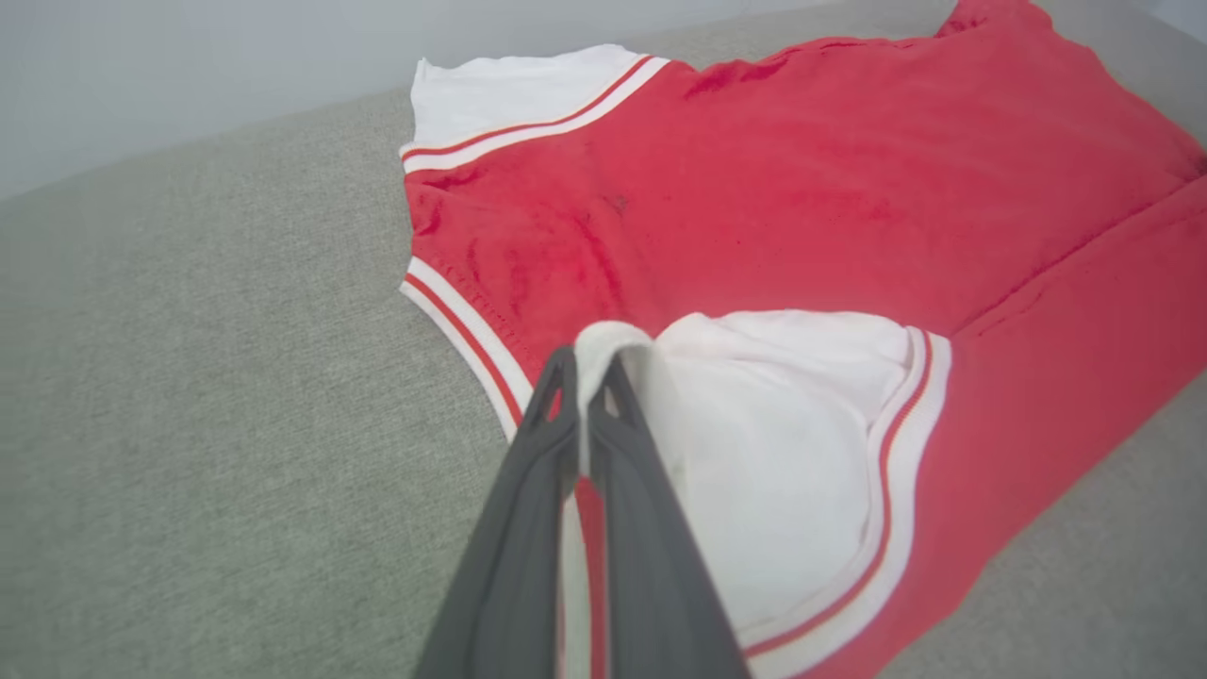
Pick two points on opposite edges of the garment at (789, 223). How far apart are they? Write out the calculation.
Real size ≈ 31.4 cm
Edge pixels: (620, 47), (1054, 498)
Size in pixels = √((1054 − 620)² + (498 − 47)²) = 626 px
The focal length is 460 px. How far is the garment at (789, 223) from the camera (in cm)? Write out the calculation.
Distance = focal length × real size ÷ size in pixels = 460 × 31.4 ÷ 626 = 23.1 cm
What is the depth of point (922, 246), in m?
0.21
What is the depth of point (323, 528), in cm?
14.3
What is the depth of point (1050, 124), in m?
0.26
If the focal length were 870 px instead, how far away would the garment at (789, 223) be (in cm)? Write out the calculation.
Distance = focal length × real size ÷ size in pixels = 870 × 31.4 ÷ 626 = 43.6 cm
